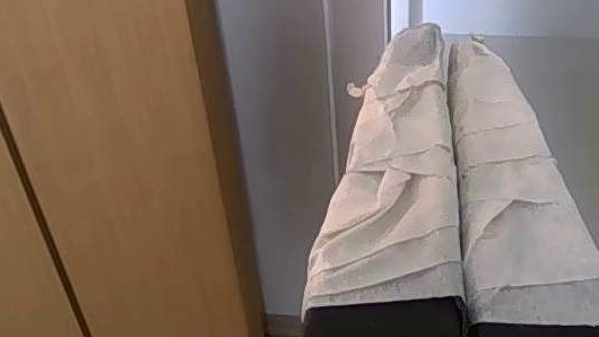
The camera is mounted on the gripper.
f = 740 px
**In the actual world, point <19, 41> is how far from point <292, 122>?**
In the real scene, point <19, 41> and point <292, 122> are separated by 257mm, point to point.

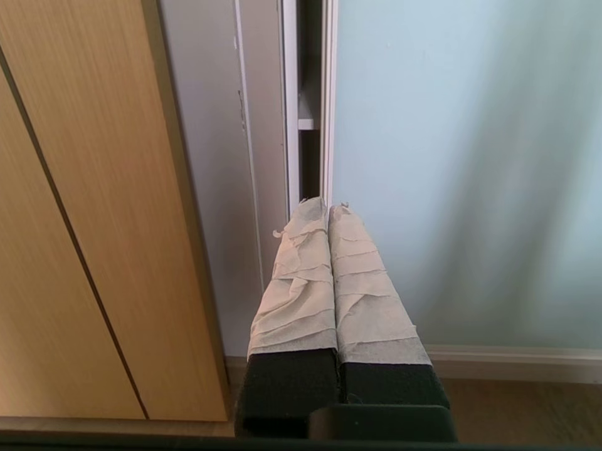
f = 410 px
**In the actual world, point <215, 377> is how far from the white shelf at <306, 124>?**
In the real scene, point <215, 377> and the white shelf at <306, 124> are separated by 457mm, point to point.

